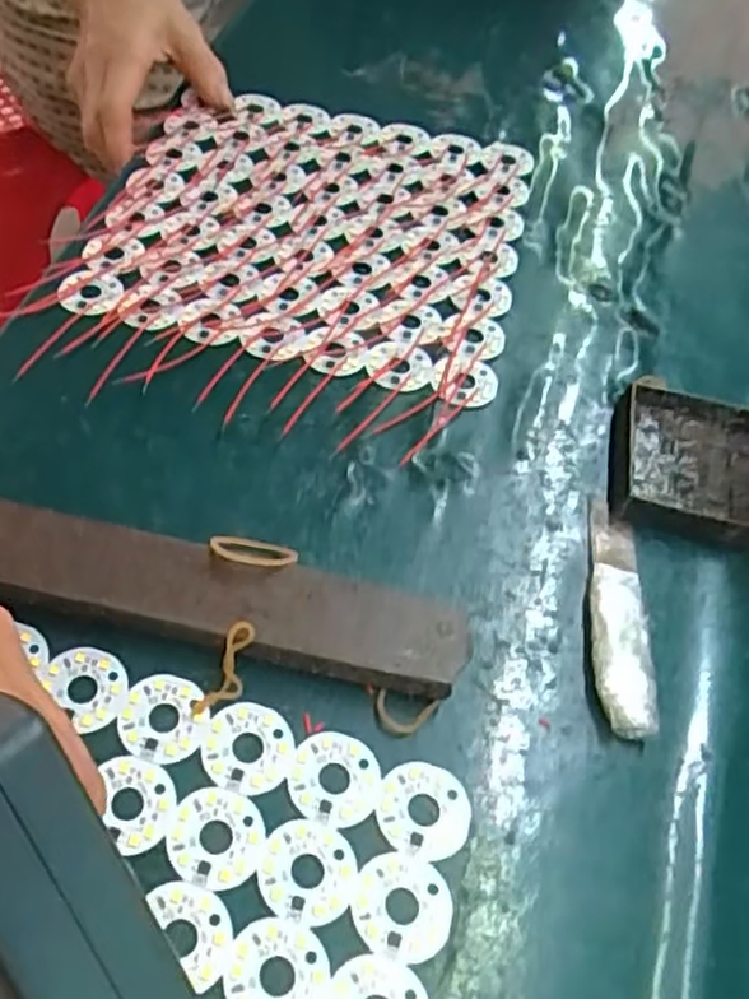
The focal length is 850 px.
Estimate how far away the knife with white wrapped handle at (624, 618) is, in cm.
32.7
